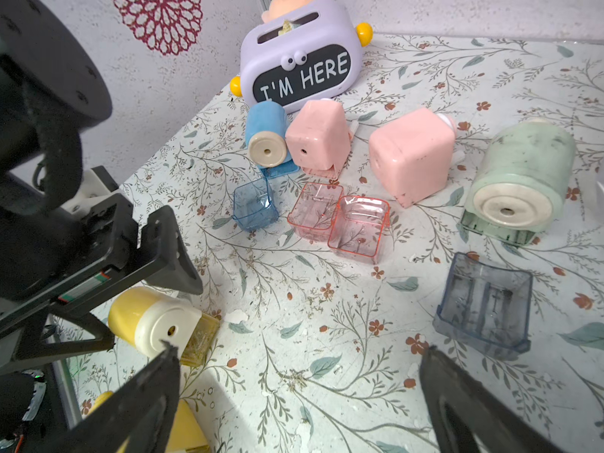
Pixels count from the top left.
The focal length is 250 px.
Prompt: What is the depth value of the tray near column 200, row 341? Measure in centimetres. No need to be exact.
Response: 26 centimetres

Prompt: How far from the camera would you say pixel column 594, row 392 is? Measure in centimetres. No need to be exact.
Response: 18 centimetres

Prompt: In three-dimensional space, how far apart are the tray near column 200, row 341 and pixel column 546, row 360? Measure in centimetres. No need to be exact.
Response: 30 centimetres

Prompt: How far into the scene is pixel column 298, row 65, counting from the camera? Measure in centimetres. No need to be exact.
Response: 38 centimetres

